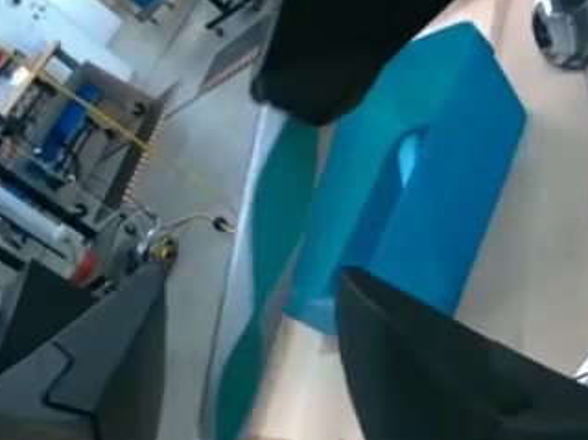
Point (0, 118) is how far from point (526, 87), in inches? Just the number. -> 119.2
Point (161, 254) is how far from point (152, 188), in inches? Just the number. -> 34.9
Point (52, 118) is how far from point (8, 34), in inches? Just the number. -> 46.2
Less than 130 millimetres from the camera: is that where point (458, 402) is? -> Yes.
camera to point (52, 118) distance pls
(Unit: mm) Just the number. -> 4254
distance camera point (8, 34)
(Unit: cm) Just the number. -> 475.9
